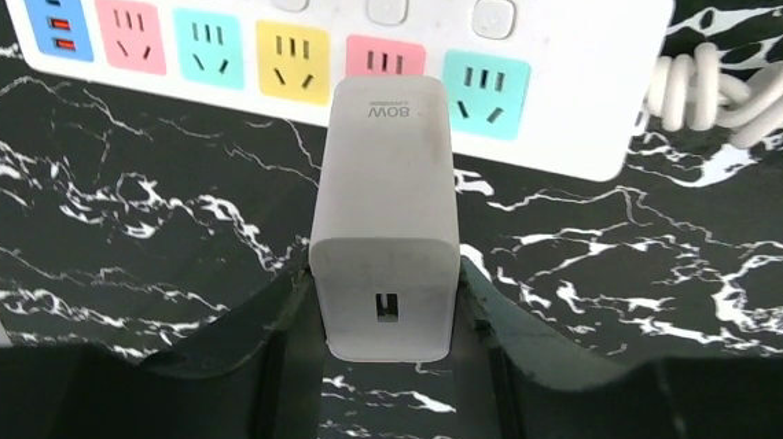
Putting the white plug into the spot the power strip currently occupies means moving it which way in the image, left or right?
A) left
B) right
Answer:
A)
Someone faces the lens and wants the power strip. Starting from the white plug, which way should they reach, their right or left?
A) right
B) left
Answer:
A)
For a close-range photo scan at the same distance, which of the white plug or the power strip would take more shots to cover completely?
A) the power strip
B) the white plug
Answer:
A)
Suppose a lens blur is added that grows stronger with distance from the camera. Which of the white plug or the power strip would be less blurred?
A) the white plug
B) the power strip
Answer:
A)
Should the robot plan a wider path for the white plug than for the power strip?
A) no
B) yes
Answer:
A)
